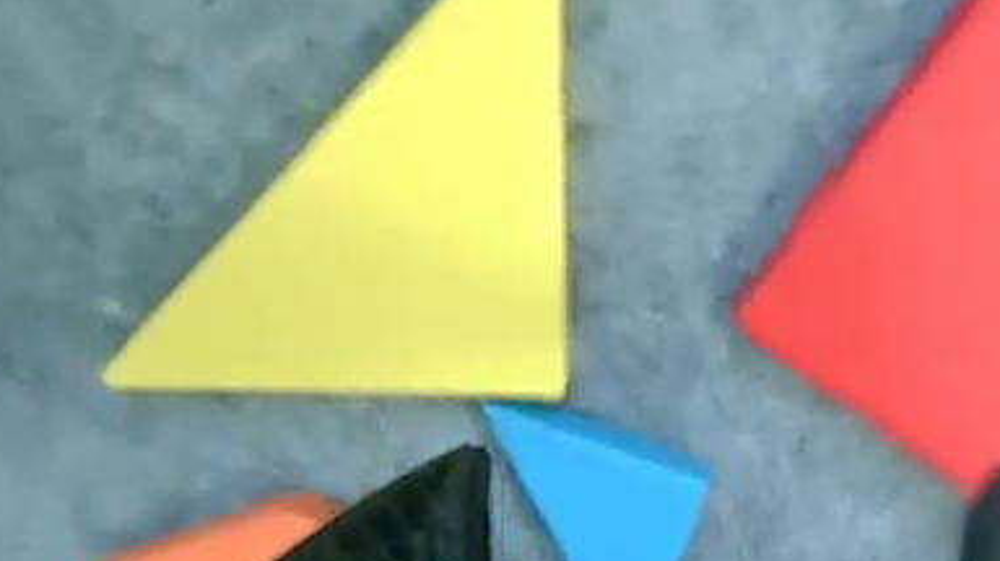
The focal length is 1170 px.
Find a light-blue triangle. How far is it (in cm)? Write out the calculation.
Position in the image: (606, 520)
Edge pixels: (555, 542), (691, 465)
Size in pixels = √((691 - 555)² + (542 - 465)²) = 156 px
Real size ≈ 2.3 cm
Depth = focal length × real size / size in pixels = 1170 × 2.3 / 156 = 17.2 cm
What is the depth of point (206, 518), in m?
0.185
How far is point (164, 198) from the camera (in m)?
0.174
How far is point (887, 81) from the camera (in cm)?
16.1
